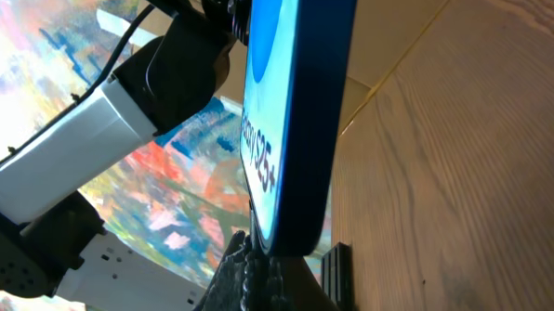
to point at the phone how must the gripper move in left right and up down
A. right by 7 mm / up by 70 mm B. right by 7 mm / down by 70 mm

A

